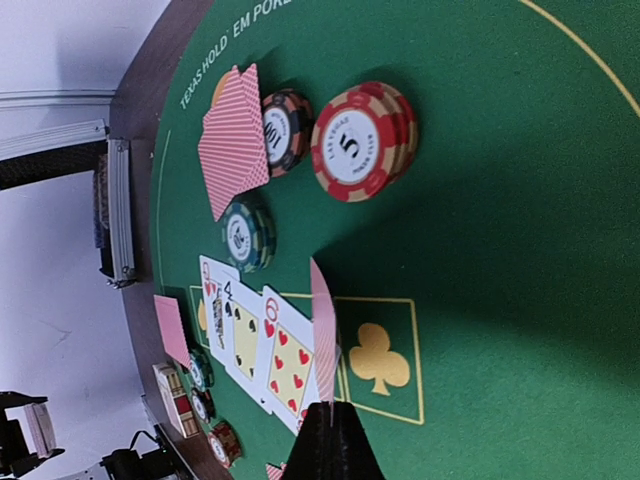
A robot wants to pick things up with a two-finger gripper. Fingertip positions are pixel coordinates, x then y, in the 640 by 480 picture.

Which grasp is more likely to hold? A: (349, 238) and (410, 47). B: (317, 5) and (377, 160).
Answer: A

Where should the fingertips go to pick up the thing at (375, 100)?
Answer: [[359, 229], [380, 57]]

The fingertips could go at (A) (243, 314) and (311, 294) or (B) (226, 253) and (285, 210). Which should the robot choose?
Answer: B

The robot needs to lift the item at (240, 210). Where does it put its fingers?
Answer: [[222, 249], [294, 221]]

